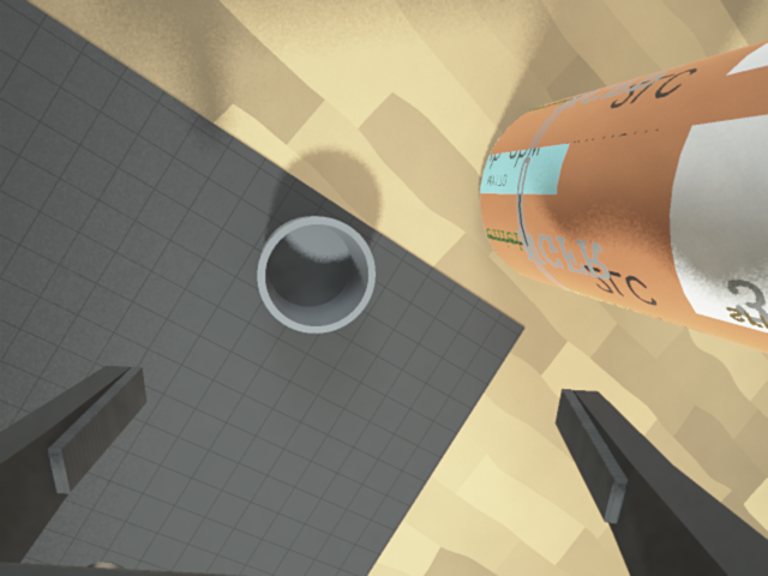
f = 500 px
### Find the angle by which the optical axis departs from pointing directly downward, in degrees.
18

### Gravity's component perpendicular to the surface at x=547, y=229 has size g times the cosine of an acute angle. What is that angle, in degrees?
90

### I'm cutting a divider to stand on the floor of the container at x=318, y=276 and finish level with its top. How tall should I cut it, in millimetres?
21

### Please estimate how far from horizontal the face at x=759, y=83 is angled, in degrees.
90

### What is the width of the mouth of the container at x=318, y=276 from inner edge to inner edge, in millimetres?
31

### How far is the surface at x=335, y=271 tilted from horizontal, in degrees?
0

